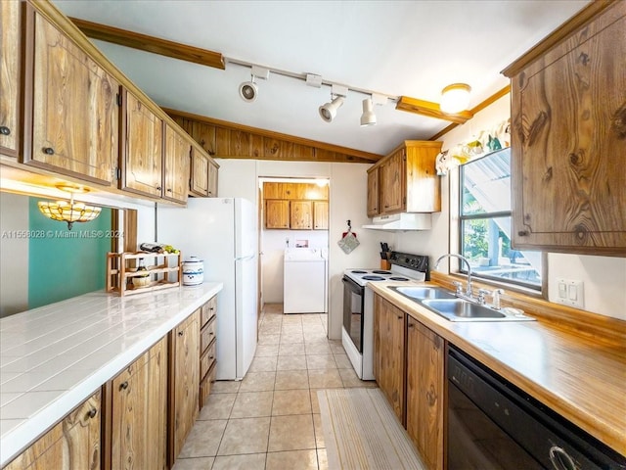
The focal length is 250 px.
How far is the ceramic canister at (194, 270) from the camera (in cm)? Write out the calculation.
Endpoints: (192, 255), (192, 285)
Real size: about 25.5 cm
Size in pixels = 285 - 255 = 30 px
Distance = focal length * real size / size in pixels = 250 * 25.5 / 30 = 212.5 cm
